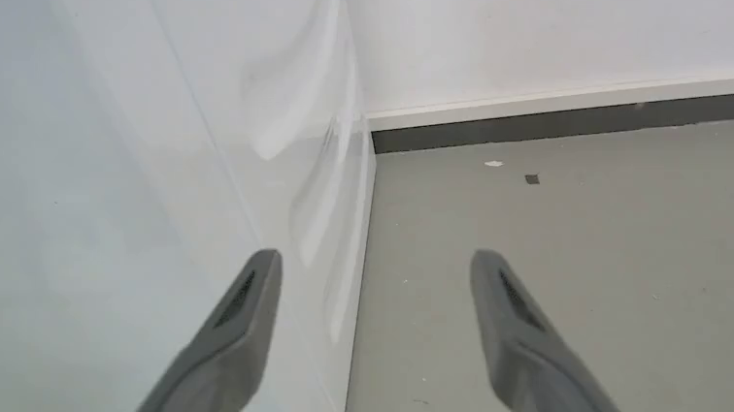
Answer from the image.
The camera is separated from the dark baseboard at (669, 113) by 688 millimetres.
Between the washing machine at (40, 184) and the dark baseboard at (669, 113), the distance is 764 millimetres.
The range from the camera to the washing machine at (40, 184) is 186 millimetres.
